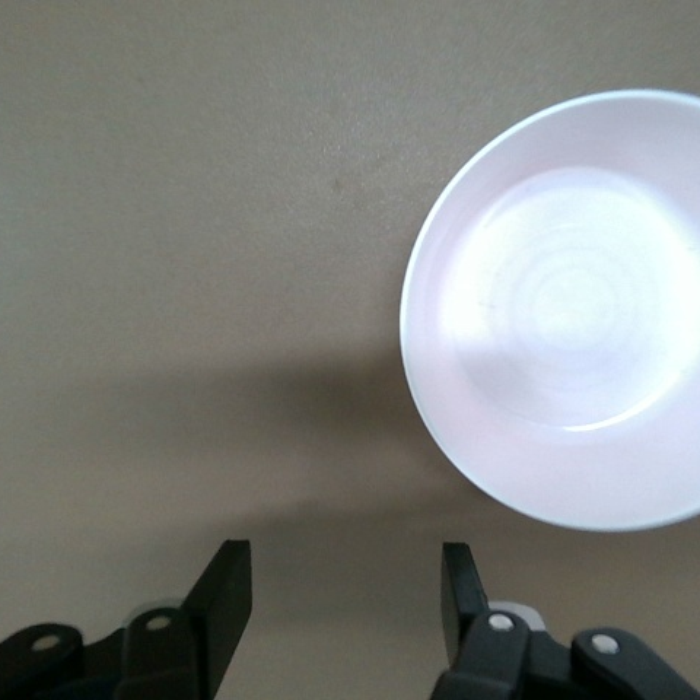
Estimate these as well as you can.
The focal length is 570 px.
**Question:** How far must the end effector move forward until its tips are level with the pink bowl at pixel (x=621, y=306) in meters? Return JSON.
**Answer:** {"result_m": 0.031}

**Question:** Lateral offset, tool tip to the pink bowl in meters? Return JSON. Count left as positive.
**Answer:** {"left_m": -0.091}

